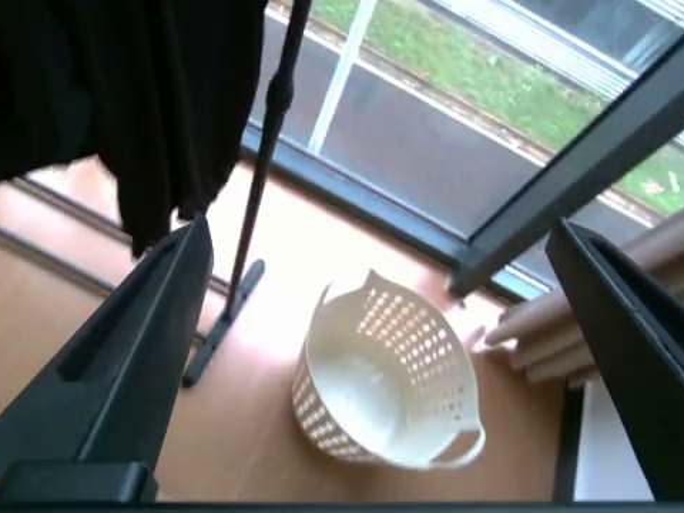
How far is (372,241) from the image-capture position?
1.179m

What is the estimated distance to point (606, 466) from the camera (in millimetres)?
783

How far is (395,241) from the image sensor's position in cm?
118.4

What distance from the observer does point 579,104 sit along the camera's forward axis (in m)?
0.868

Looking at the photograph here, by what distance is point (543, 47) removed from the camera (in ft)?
2.769

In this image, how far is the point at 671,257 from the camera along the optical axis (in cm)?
63.1

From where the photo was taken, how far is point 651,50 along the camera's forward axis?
0.775m

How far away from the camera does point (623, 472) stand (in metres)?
0.753

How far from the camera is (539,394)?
1.042 metres
